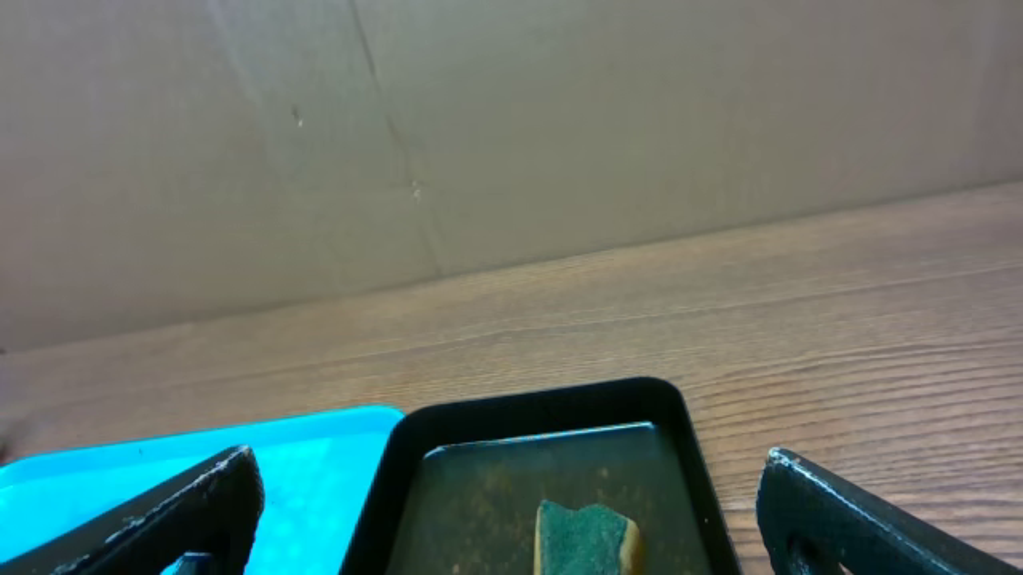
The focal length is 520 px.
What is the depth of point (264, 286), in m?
0.687
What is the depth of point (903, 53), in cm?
50.0
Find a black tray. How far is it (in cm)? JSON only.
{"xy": [470, 470], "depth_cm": 34.4}
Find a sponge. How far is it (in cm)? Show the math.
Pixel: (587, 543)
Edge pixels: (536, 538), (640, 538)
Span in pixels = 640 - 536 = 104 px
Actual span ≈ 5.1 cm
Distance = focal length · actual span / span in pixels = 520 · 5.1 / 104 = 25.5 cm
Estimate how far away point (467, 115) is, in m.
0.559
